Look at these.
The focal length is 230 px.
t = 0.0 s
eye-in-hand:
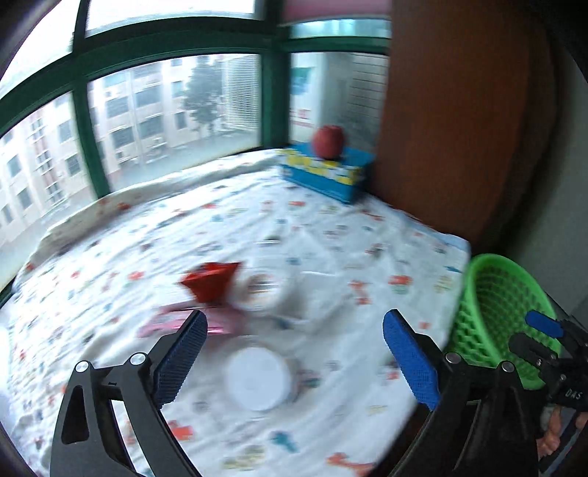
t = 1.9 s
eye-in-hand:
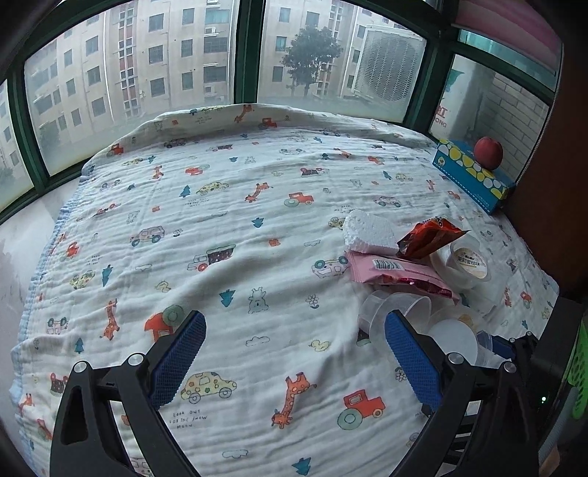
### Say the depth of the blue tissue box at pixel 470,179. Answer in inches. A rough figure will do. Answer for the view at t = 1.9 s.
16 in

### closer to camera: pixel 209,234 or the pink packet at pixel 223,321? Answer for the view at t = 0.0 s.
The pink packet at pixel 223,321

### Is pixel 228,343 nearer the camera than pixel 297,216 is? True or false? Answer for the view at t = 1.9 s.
True

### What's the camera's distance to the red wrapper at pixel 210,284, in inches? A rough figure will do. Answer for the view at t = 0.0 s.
10 in

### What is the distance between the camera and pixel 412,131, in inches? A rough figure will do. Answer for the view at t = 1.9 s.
24 in

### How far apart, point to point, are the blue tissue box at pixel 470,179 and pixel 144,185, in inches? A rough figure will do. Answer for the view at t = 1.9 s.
28 in

